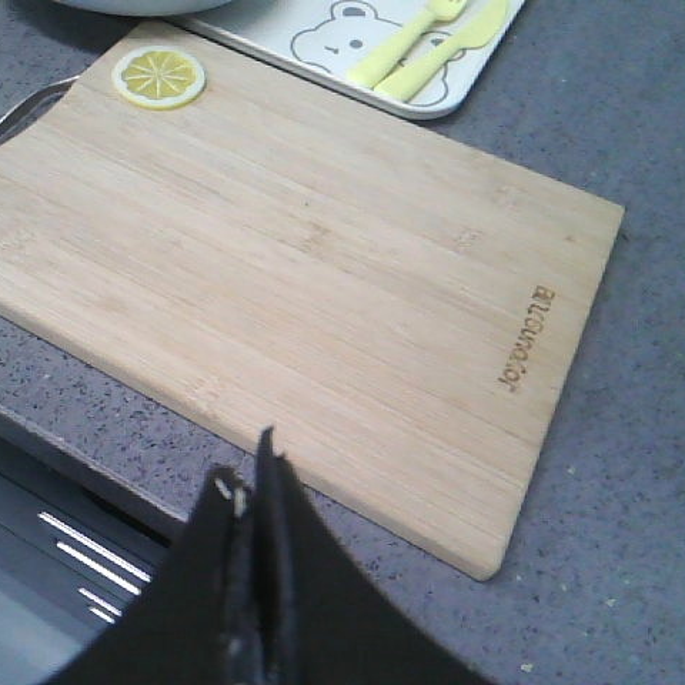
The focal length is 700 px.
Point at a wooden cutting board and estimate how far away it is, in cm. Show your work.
Location: (266, 253)
Opposite edges: (46, 114), (557, 397)
Span in pixels = √((557 − 46)² + (397 − 114)²) = 584 px
Real span ≈ 32.2 cm
Distance from the camera = focal length × real span ÷ span in pixels = 700 × 32.2 ÷ 584 = 38.6 cm
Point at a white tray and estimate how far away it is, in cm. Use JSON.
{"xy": [317, 39], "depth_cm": 50.0}
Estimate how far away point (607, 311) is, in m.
0.384
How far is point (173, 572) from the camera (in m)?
0.081
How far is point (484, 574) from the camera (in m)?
0.293
